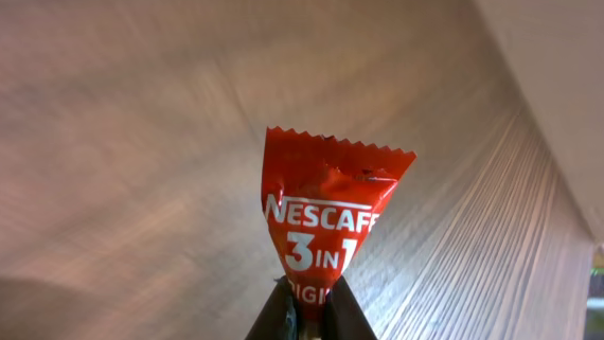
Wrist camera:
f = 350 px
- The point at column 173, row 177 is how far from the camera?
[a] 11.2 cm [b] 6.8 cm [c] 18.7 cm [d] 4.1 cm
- [c]
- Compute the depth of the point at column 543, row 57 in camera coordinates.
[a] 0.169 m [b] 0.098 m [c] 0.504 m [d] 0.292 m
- [c]
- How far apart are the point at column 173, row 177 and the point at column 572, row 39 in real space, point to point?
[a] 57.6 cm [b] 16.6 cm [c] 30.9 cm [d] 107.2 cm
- [a]
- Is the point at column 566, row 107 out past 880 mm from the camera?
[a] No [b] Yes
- [a]
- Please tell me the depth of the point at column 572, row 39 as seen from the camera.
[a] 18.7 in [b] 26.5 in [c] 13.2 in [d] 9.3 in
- [a]
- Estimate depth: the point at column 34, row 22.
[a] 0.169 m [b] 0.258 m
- [a]
